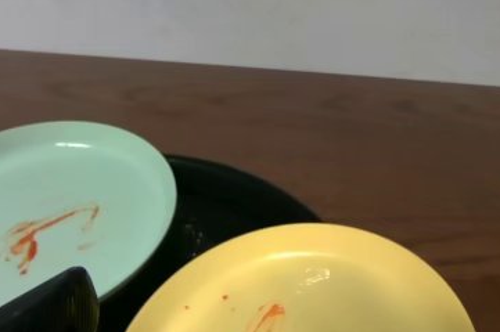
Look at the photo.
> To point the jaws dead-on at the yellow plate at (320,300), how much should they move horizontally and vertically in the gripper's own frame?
The in-plane displacement from the gripper axis to the yellow plate at (320,300) amounts to 0.010 meters to the right and 0.134 meters down.
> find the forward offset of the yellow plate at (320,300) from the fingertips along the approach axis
Approx. 0.133 meters.
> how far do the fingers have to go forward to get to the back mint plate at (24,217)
Estimated 0.189 meters.
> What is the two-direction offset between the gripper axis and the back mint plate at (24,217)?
It's 0.199 meters to the left and 0.115 meters down in the gripper's frame.
